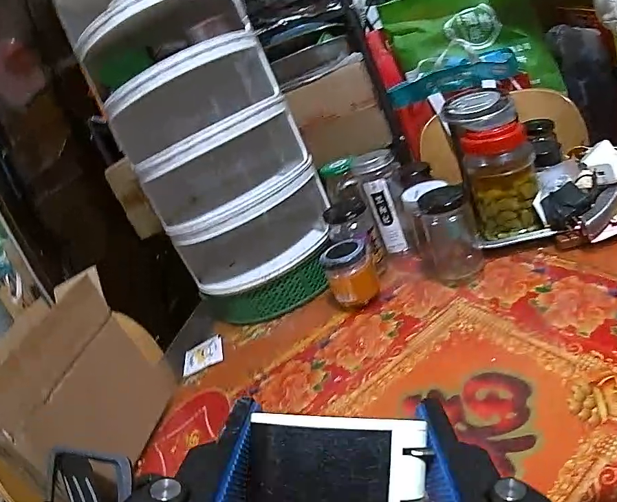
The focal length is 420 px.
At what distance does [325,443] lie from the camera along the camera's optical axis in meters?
0.100

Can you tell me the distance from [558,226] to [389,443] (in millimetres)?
469

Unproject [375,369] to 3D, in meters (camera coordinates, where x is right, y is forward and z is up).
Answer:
(0.070, 0.425, -0.123)

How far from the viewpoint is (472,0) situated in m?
0.809

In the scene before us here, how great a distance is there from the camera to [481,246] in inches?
19.30

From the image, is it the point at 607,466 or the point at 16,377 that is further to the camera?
the point at 16,377

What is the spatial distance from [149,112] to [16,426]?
393 mm

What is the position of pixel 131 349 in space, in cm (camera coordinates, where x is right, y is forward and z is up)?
(-22.6, 49.3, -11.9)

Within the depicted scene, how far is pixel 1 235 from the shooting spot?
153.4 centimetres

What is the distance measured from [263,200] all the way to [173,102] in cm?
17.6

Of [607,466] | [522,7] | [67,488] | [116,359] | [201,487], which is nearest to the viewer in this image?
[201,487]

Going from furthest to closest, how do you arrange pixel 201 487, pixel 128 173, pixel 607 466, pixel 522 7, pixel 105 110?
pixel 128 173 > pixel 522 7 > pixel 105 110 > pixel 607 466 > pixel 201 487

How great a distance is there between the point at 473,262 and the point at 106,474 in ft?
1.538

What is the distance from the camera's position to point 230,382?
0.513 m

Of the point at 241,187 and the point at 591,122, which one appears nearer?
the point at 241,187

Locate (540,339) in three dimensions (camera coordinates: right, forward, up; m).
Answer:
(0.225, 0.360, -0.081)

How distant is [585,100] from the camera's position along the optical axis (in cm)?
87.2

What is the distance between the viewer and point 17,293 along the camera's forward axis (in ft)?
5.176

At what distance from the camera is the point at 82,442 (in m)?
0.375

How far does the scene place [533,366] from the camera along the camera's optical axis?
33.5 centimetres

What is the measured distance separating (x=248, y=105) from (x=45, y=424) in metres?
0.444

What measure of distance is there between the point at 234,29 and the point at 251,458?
1.840ft
